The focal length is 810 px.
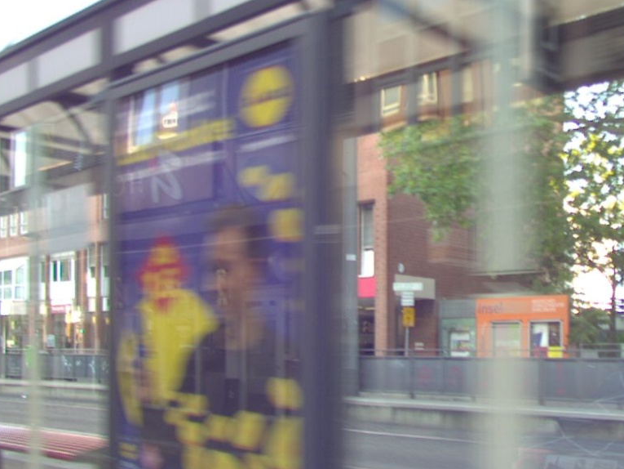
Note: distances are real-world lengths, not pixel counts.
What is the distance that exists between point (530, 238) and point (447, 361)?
0.41 meters

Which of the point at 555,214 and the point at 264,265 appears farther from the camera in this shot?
the point at 264,265

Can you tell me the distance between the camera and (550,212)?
227 cm

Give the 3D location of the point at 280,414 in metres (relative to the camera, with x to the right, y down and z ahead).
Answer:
(-0.58, 3.27, 15.04)

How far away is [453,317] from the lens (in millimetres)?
2341

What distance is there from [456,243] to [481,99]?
0.40 meters

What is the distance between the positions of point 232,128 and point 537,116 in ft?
4.27

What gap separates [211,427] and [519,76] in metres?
11.9

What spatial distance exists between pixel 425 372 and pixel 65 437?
10.5 meters

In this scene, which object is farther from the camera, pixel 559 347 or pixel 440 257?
pixel 440 257

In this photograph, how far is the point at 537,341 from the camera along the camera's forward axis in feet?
7.35

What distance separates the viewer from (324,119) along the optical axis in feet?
9.27

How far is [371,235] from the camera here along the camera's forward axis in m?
2.85

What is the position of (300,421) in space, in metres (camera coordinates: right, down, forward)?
(-0.19, 3.22, 14.30)

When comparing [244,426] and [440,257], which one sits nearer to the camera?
[440,257]

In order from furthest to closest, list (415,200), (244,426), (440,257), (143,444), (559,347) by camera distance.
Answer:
1. (244,426)
2. (143,444)
3. (415,200)
4. (440,257)
5. (559,347)

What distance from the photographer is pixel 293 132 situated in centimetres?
290

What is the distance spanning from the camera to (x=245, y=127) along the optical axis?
314 centimetres

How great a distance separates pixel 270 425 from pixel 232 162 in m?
11.2

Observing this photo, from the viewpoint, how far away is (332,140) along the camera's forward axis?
2.78 m

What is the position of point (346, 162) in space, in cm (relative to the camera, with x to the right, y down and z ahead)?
(12, -23, 276)

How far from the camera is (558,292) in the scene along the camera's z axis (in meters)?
2.22

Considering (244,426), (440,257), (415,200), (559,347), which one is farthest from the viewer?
(244,426)
